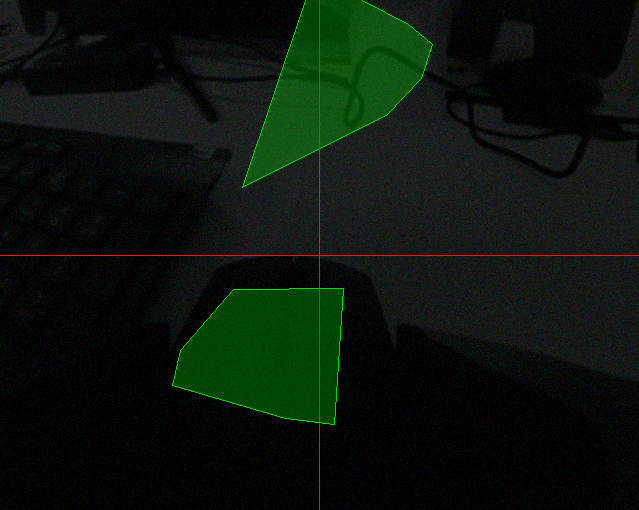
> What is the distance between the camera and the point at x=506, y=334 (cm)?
13.1 centimetres.
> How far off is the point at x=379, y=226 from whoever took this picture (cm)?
16.9 centimetres.
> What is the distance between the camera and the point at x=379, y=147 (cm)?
21.7 centimetres.
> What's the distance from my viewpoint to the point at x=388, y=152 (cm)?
21.2 centimetres.
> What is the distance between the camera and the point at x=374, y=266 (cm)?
15.1 centimetres.
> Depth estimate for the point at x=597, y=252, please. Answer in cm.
15.9 centimetres.
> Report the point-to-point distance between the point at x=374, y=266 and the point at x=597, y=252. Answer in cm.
11.2 centimetres.
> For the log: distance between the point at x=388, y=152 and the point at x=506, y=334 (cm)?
12.5 centimetres.
